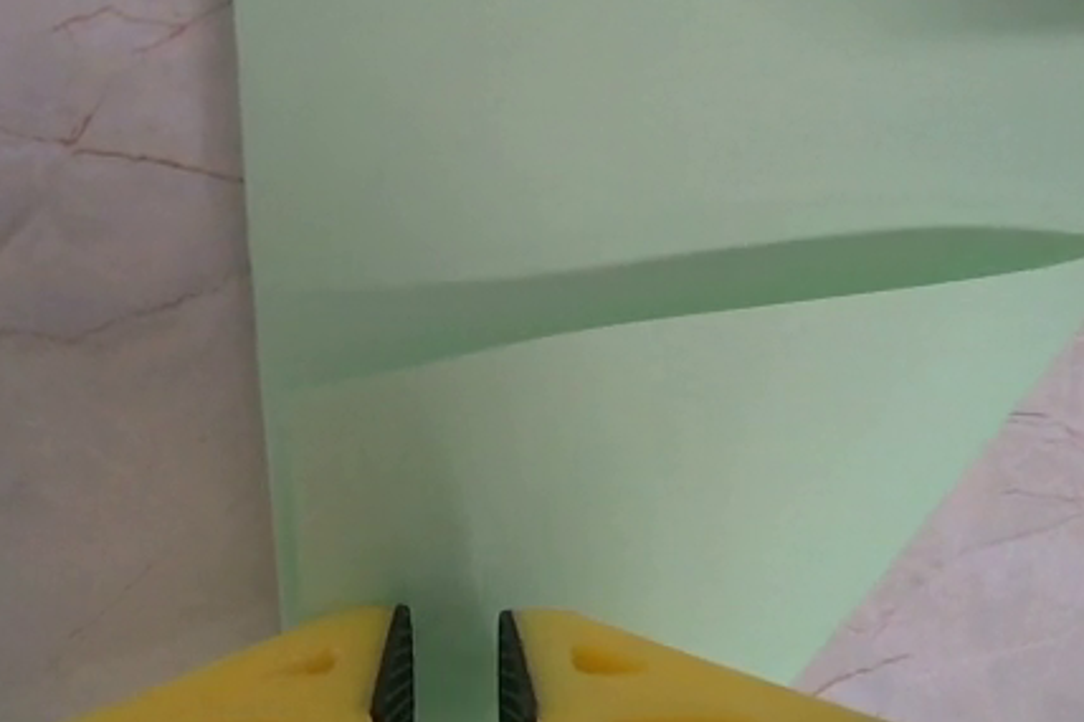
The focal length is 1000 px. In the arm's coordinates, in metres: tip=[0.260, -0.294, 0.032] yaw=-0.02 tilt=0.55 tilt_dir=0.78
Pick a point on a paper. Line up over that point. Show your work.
Paper: pixel (690, 8)
Spot straight below the gripper: (405, 609)
Error right in the image ≈ 0.033 m
Error up in the image ≈ 0.065 m
Image right, in the arm's axes = (cos(yaw), sin(yaw)) = (cos(-0.02), sin(-0.02)) = (1.000, -0.020)
Image up, in the arm's axes = (-sin(yaw), cos(yaw)) = (0.020, 1.000)
Move = error right * image right + error up * image up = 0.033 * (1.000, -0.020) + 0.065 * (0.020, 1.000) = (0.034, 0.064) m
Target = tip + move = (0.260, -0.294) + (0.034, 0.064) = (0.294, -0.230) m
Distance to move = sqrt(0.034^2 + 0.064^2) = 0.072 m
Lined up already (within 0.02 m)? 0.072 >= 0.02, so no
